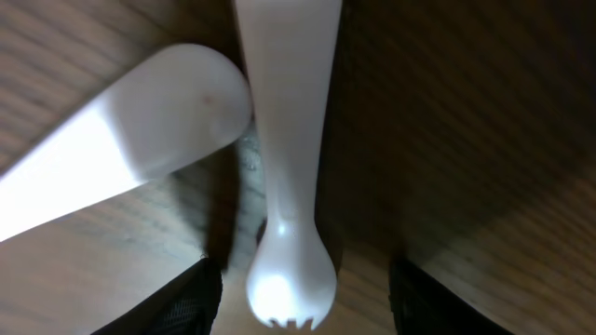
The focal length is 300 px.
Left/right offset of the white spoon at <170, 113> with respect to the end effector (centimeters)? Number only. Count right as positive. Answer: -2.8
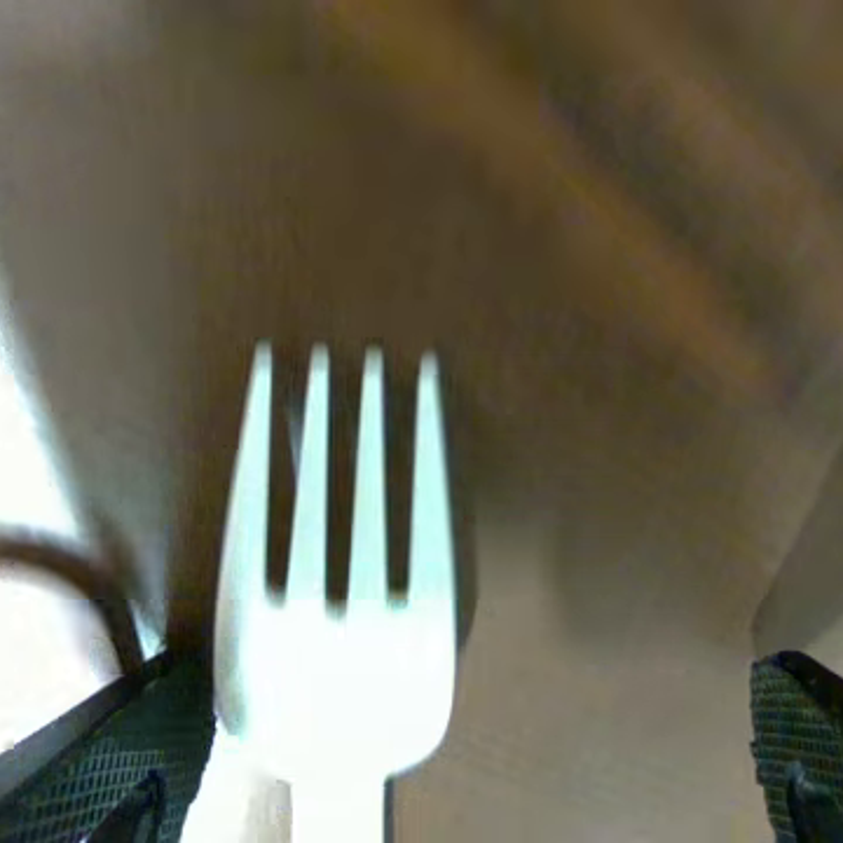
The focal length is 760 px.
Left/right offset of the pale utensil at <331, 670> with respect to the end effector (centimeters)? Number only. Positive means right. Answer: -1.5
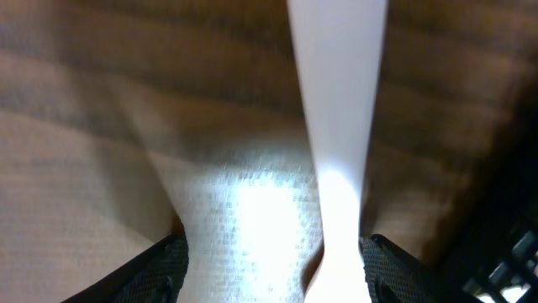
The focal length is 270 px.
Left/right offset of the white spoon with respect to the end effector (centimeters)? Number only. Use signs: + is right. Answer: 1.7
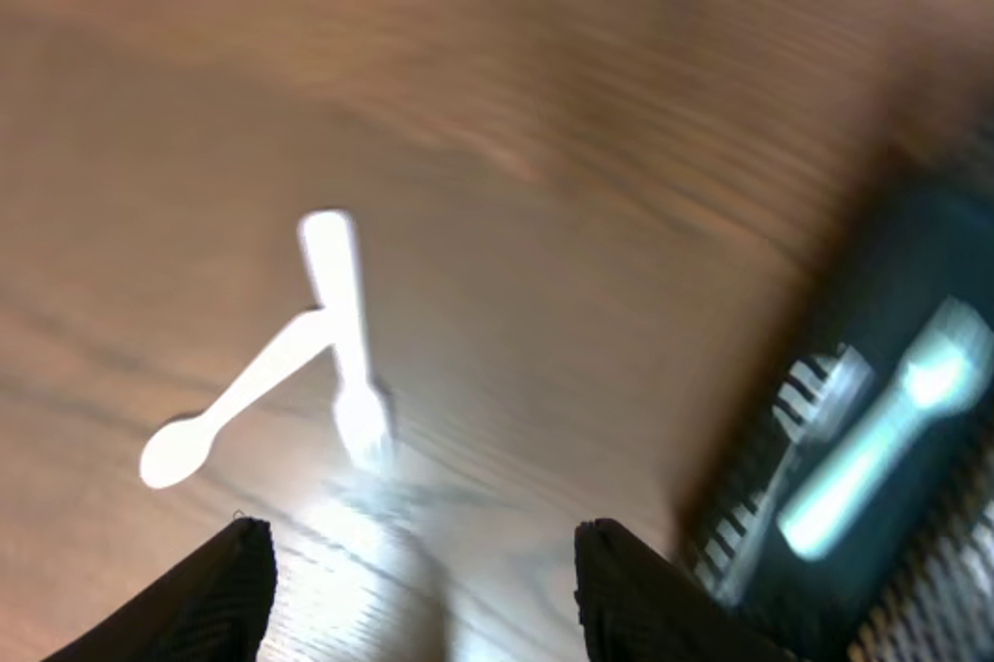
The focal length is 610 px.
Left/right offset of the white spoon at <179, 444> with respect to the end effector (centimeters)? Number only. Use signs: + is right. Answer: -15.2
